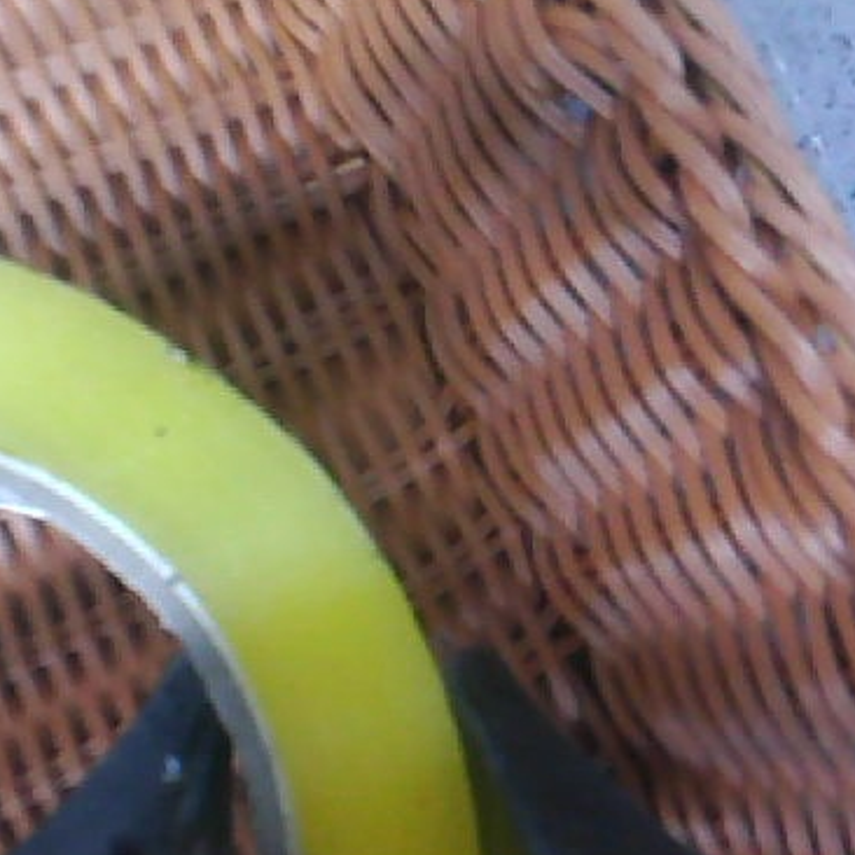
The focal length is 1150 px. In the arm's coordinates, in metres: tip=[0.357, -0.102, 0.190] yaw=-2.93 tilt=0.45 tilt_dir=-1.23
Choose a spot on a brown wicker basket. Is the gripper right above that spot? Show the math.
Brown wicker basket: pixel (484, 209)
Where the gripper would land: (329, 792)
Offset right in the picture ≈ 0.018 m
Offset up in the picture ≈ 0.075 m
Picture right, in the arm's axes = (cos(yaw), sin(yaw)) = (cos(-2.93), sin(-2.93)) = (-0.978, -0.210)
Picture up, in the arm's axes = (-sin(yaw), cos(yaw)) = (0.210, -0.978)
Move = offset right · picture right + offset up · picture up = 0.018 · (-0.978, -0.210) + 0.075 · (0.210, -0.978) = (-0.002, -0.077) m
Target = tip + move = (0.357, -0.102) + (-0.002, -0.077) = (0.355, -0.179) m
Length of the move = √((-0.002)² + (-0.077)²) = 0.077 m
Lined up (within 0.02 m)? 0.077 ≥ 0.02, so no
